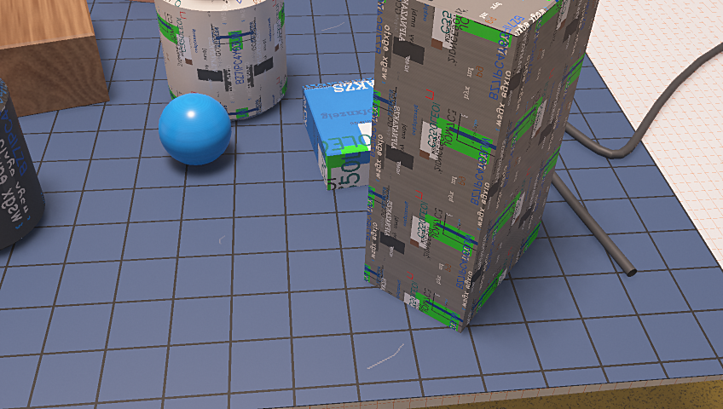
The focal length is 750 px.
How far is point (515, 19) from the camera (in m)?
0.266
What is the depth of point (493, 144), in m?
0.291
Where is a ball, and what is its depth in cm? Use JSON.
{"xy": [194, 129], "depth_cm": 42.9}
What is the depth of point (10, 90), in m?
0.474
